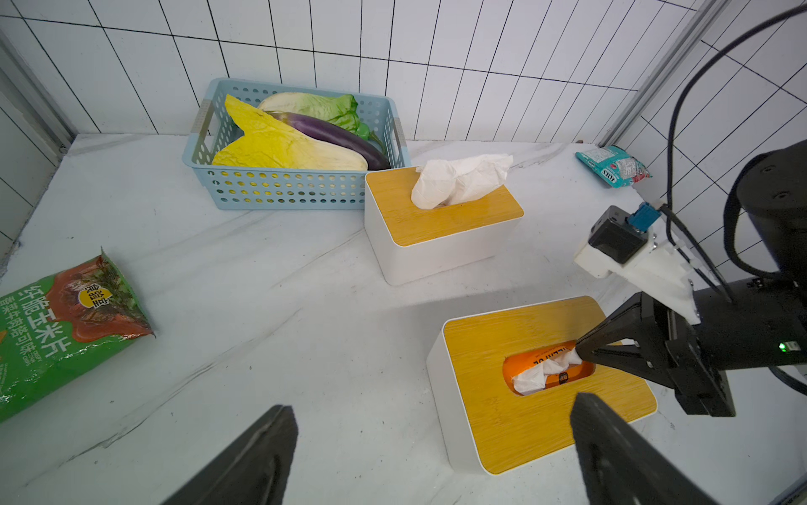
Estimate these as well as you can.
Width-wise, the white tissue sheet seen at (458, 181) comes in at 0.056 metres.
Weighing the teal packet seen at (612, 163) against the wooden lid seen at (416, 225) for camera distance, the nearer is the wooden lid.
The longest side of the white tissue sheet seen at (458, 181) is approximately 0.118 metres.
